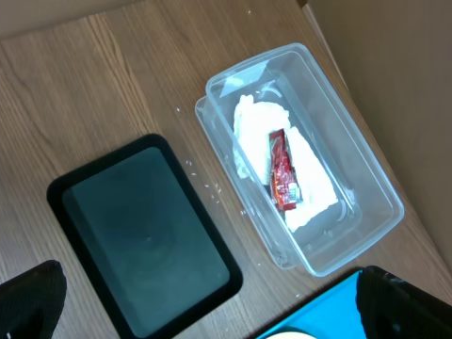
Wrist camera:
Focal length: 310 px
Operator: Tell me the distance from the viewpoint to the red wrapper.
Robot: About 498 mm.
Operator: How much lateral travel brings the tool tip in line with the red wrapper?
Robot: Right: 118 mm.
